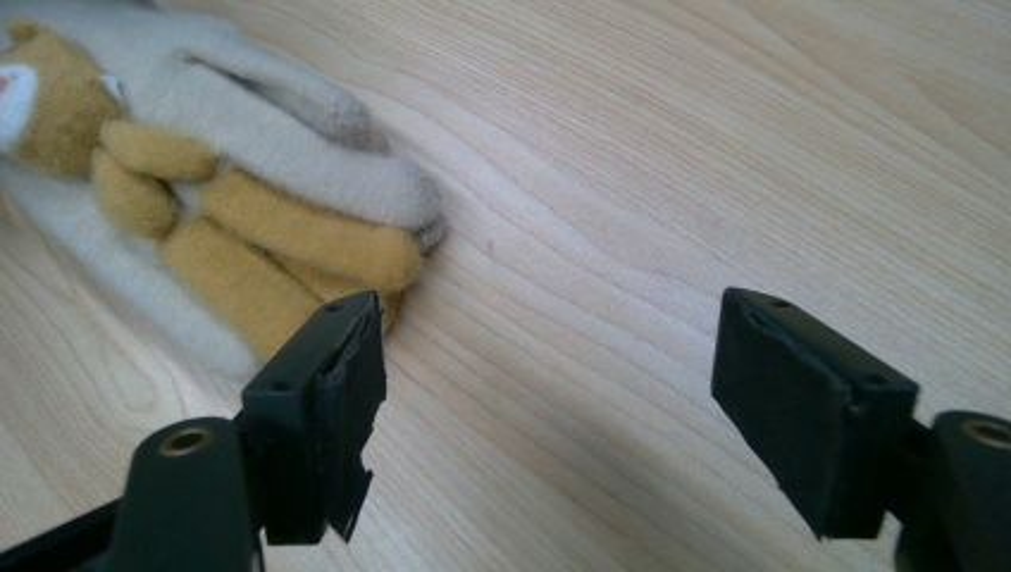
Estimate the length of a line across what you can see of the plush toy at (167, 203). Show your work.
True size ≈ 8.7 cm
Edges: (112, 289), (265, 53)
Size in the image = sqrt((265 - 112)^2 + (289 - 53)^2) = 281 px
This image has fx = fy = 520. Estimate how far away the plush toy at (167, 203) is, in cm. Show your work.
Distance = focal length * true size / size in the image = 520 * 8.7 / 281 = 16.1 cm
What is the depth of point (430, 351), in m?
0.16
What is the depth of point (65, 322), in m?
0.17
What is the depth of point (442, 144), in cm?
18.6
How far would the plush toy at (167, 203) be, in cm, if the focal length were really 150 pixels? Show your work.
Distance = focal length * true size / size in the image = 150 * 8.7 / 281 = 4.6 cm
